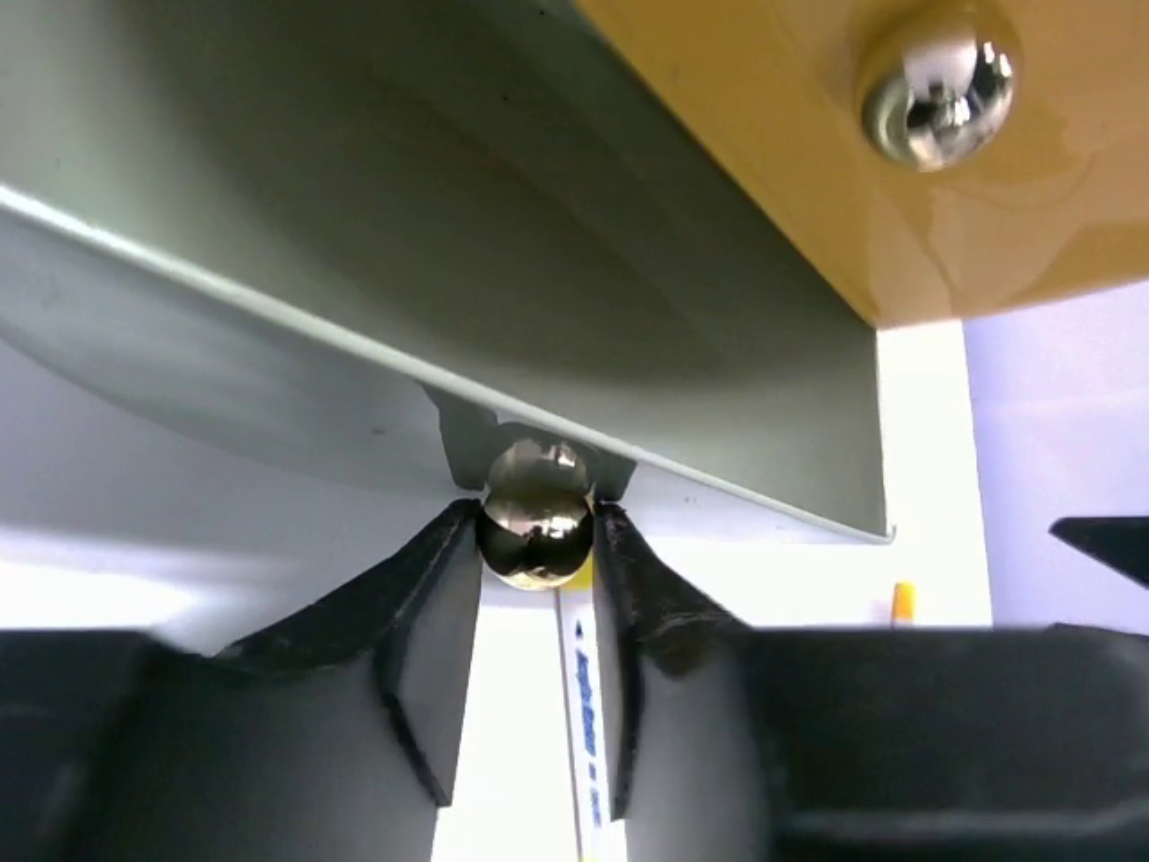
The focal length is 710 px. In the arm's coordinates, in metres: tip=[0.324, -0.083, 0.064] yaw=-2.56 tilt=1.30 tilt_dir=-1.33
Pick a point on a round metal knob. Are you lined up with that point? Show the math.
Round metal knob: at (939, 106)
Going straight down, the gripper lands at: (535, 516)
Error right in the picture ≈ -0.010 m, ignoring height (the point only appears right of the landing spot because of the viewpoint)
Error up in the picture ≈ 0.051 m
Picture right, in the arm's axes = (cos(yaw), sin(yaw)) = (cos(-2.56), sin(-2.56)) = (-0.836, -0.549)
Picture up, in the arm's axes = (-sin(yaw), cos(yaw)) = (0.549, -0.836)
Move = error right × picture right + error up × picture up = -0.010 × (-0.836, -0.549) + 0.051 × (0.549, -0.836) = (0.036, -0.037) m
Target = tip + move = (0.324, -0.083) + (0.036, -0.037) = (0.360, -0.120) m
Length of the move = √(0.036² + (-0.037)²) = 0.052 m
Lined up (within 0.02 m)? 0.052 ≥ 0.02, so no
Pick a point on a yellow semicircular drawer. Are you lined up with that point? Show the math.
Yellow semicircular drawer: at (1038, 219)
Going straight down, the gripper lands at: (535, 516)
Error right in the picture ≈ 0.055 m
Error up in the picture ≈ 0.062 m
Picture right, in the arm's axes = (cos(yaw), sin(yaw)) = (cos(-2.56), sin(-2.56)) = (-0.836, -0.549)
Picture up, in the arm's axes = (-sin(yaw), cos(yaw)) = (0.549, -0.836)
Move = error right × picture right + error up × picture up = 0.055 × (-0.836, -0.549) + 0.062 × (0.549, -0.836) = (-0.012, -0.082) m
Target = tip + move = (0.324, -0.083) + (-0.012, -0.082) = (0.312, -0.165) m
Length of the move = √((-0.012)² + (-0.082)²) = 0.083 m
Lined up (within 0.02 m)? 0.083 ≥ 0.02, so no
